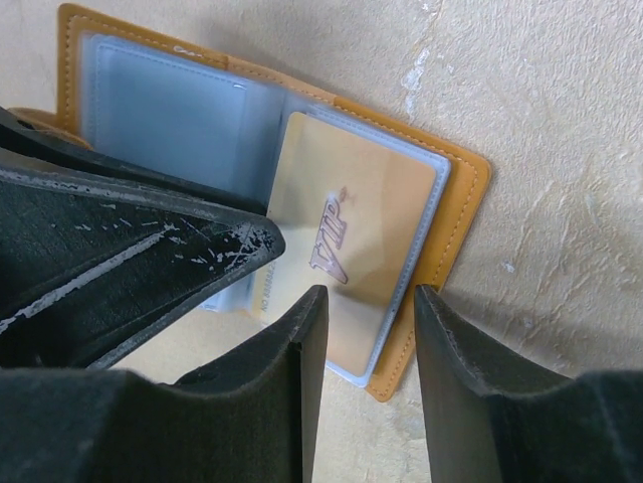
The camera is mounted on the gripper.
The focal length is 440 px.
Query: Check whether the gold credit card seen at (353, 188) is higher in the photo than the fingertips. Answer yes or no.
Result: Yes.
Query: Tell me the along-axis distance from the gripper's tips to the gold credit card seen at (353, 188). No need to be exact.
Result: I'd say 2 centimeters.
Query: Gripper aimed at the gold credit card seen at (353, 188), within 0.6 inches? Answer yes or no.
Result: No
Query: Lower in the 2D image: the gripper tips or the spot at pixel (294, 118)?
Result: The gripper tips are lower in the 2D image.
